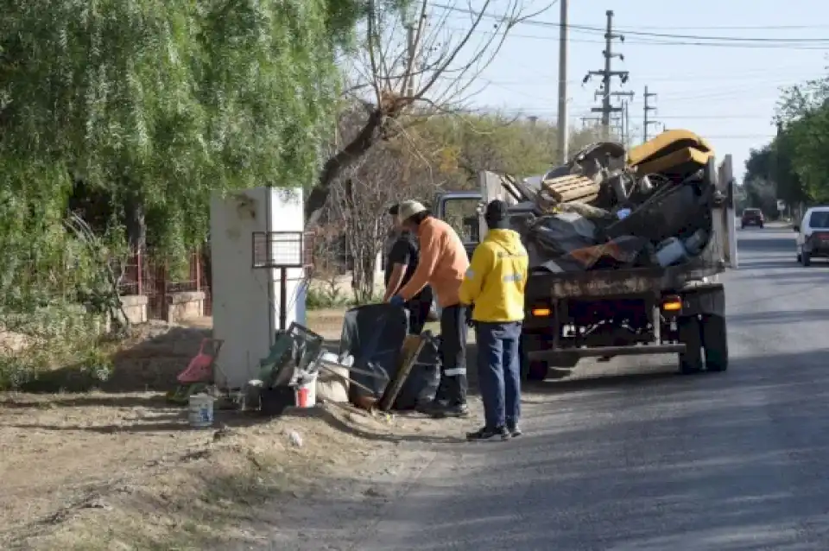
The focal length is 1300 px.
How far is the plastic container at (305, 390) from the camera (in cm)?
1086.7
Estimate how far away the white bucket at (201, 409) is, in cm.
1091.4
